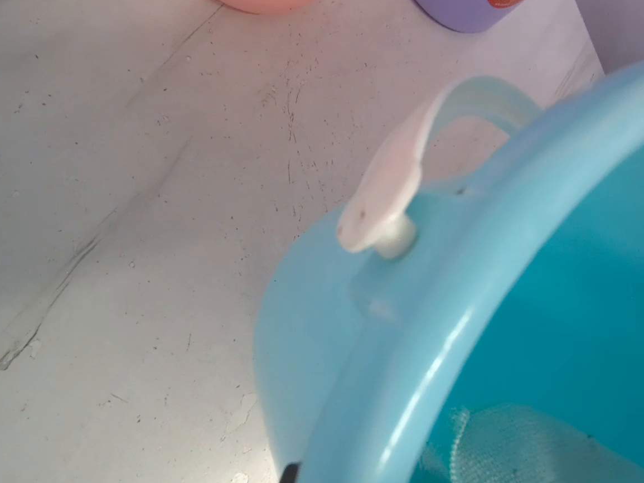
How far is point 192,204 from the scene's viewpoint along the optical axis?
0.306 metres

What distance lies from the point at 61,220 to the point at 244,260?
0.424 ft

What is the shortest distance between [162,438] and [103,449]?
0.037 metres

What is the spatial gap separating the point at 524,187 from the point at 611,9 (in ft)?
2.344

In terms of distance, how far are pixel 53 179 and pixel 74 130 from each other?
3.8 cm

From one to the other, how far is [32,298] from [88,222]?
0.060 metres

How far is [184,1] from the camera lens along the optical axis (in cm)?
34.1

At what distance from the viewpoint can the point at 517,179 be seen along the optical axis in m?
0.055

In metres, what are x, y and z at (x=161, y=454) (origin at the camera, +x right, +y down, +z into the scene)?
(-0.114, 0.143, 0.260)

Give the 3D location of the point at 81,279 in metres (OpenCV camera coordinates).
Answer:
(-0.169, 0.026, 0.269)

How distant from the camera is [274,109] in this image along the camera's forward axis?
13.74 inches

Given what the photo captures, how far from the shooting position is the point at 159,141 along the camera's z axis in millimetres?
308

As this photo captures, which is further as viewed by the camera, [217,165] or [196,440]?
[217,165]

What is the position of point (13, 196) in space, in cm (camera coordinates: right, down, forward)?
(-21.1, -2.8, 26.7)

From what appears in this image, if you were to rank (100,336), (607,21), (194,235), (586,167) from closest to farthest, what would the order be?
(586,167) < (100,336) < (194,235) < (607,21)

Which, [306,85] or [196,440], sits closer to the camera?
[196,440]

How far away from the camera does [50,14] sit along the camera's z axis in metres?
0.301

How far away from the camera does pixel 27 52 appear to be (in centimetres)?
29.0

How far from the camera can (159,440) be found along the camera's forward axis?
0.859ft

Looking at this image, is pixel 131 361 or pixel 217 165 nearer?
pixel 131 361

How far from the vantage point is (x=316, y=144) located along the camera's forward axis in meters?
0.357

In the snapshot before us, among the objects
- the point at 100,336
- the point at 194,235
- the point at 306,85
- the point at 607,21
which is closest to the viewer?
the point at 100,336

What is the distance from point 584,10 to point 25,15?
0.694m
